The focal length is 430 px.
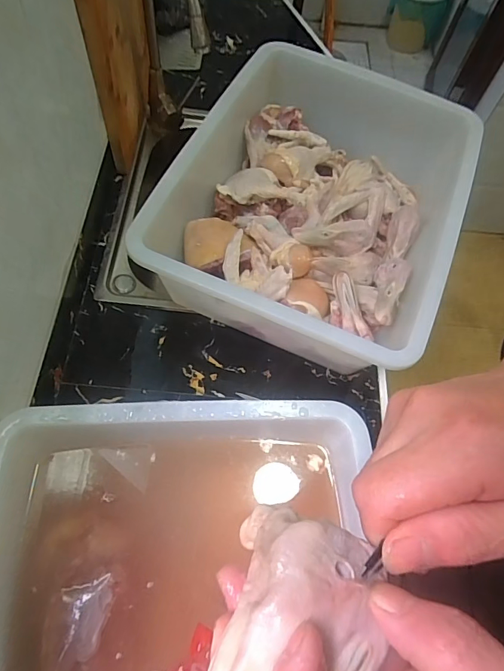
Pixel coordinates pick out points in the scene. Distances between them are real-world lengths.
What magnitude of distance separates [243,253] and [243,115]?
9.82 inches

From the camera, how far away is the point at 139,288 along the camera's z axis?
0.68 meters

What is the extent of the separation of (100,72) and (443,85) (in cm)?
153.1

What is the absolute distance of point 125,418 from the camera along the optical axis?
427 millimetres

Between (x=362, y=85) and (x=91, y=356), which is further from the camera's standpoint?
(x=362, y=85)

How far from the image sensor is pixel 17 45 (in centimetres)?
41.1

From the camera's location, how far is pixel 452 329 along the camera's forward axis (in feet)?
4.87

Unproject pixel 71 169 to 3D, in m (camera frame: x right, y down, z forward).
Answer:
(-0.240, -0.219, 0.570)

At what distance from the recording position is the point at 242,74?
0.67 meters

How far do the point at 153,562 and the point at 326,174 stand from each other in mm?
652

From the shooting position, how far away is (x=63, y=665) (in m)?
0.37

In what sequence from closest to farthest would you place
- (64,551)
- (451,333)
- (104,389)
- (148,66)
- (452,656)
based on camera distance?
(452,656) < (64,551) < (104,389) < (148,66) < (451,333)

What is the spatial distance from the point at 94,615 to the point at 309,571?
1.173 feet

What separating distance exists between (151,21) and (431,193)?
538 mm

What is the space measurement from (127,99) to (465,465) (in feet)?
2.48

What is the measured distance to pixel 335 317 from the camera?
1.991ft

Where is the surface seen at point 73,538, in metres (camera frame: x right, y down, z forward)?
(-0.184, 0.209, 0.426)

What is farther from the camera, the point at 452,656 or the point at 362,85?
the point at 362,85

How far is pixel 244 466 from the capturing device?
0.48 meters

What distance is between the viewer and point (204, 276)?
1.673ft

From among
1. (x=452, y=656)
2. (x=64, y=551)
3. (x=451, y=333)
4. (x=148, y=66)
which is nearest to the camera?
(x=452, y=656)

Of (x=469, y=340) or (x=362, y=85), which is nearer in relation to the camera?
(x=362, y=85)

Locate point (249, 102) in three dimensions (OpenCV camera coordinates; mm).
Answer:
(-6, -374, 706)
